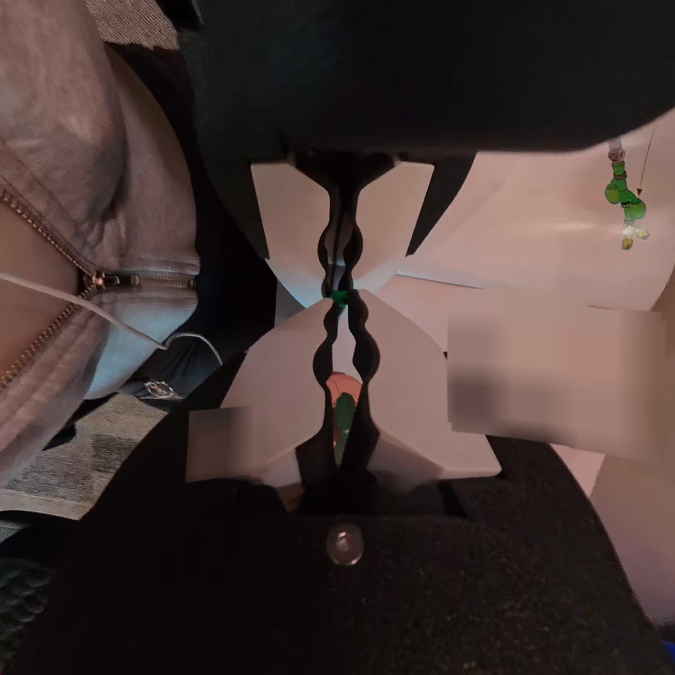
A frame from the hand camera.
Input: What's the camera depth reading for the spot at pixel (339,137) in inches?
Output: 3.4
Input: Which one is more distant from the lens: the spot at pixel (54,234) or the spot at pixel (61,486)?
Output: spot at pixel (61,486)
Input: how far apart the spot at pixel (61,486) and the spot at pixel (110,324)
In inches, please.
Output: 52.1
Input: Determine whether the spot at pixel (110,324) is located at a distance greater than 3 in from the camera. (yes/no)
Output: yes
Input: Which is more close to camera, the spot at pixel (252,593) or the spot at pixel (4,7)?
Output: spot at pixel (252,593)
